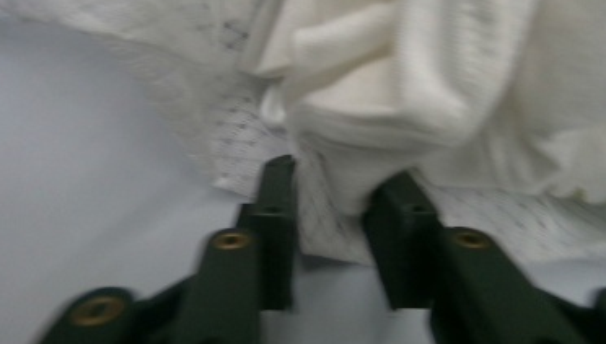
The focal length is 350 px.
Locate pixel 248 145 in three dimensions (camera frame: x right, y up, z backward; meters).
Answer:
(-0.016, 0.008, -0.101)

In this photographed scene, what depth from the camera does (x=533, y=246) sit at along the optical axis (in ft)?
0.332

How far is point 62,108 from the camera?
0.419 feet

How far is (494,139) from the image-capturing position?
0.299 ft

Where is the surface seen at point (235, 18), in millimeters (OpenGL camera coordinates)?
(-20, 44, -100)

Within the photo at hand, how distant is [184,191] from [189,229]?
12mm

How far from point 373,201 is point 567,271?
0.212ft

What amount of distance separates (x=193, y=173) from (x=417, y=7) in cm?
7.4

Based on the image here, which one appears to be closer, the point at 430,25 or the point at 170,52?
the point at 430,25

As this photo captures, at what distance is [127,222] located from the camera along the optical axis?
110 millimetres

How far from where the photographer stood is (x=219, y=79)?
0.103 metres

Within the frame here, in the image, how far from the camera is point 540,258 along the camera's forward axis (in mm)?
102

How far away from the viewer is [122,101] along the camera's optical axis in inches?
5.10

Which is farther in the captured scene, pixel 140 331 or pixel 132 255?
pixel 132 255

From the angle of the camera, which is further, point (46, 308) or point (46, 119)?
point (46, 119)

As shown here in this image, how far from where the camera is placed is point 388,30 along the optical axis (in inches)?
3.10

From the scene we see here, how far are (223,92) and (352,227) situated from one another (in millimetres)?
53

